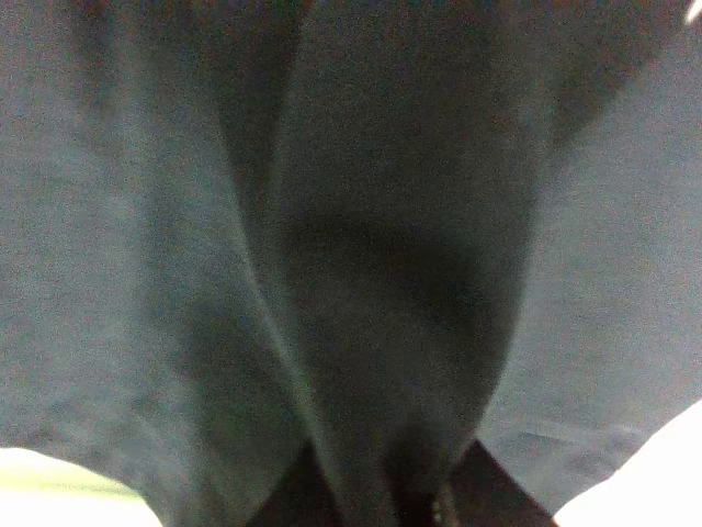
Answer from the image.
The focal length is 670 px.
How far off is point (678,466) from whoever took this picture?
26.7 centimeters
